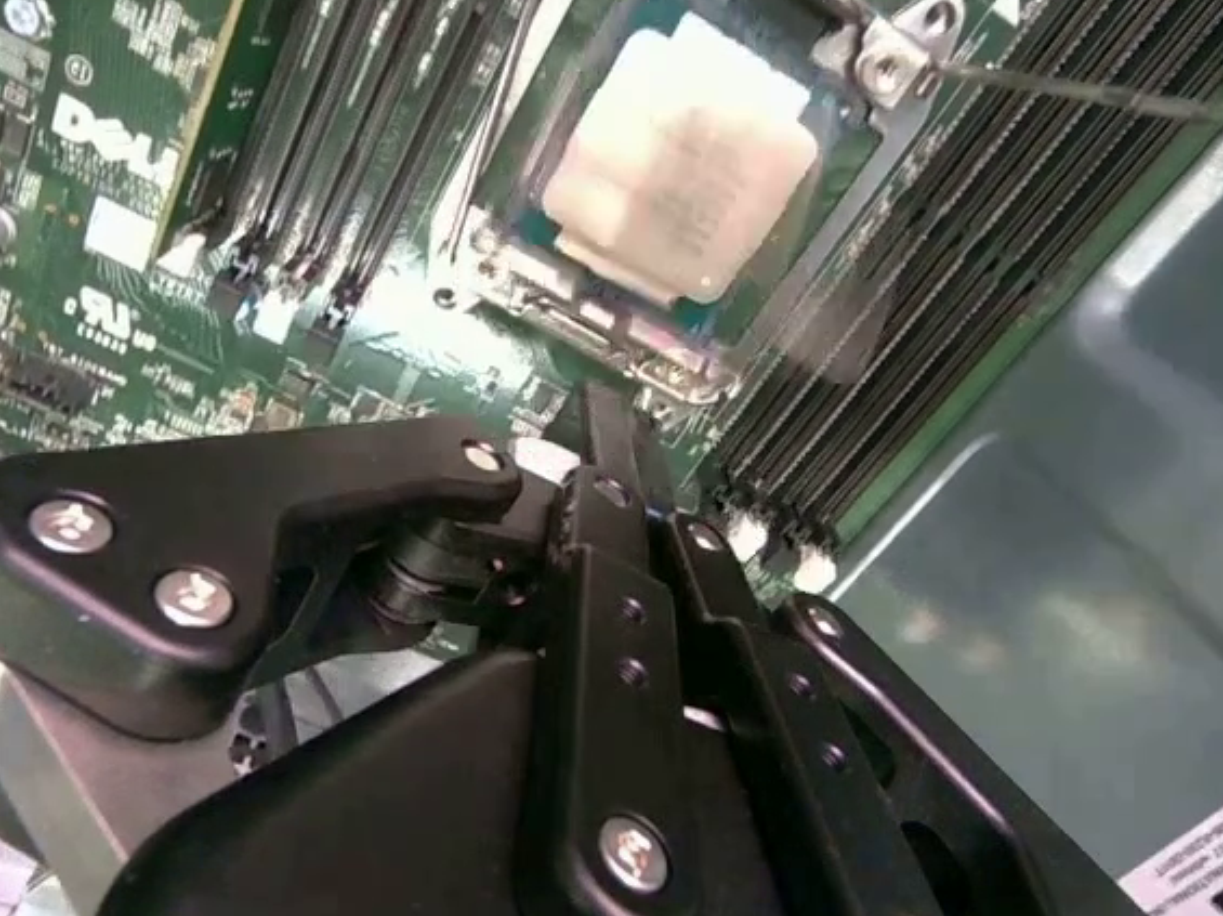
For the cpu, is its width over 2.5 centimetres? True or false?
true
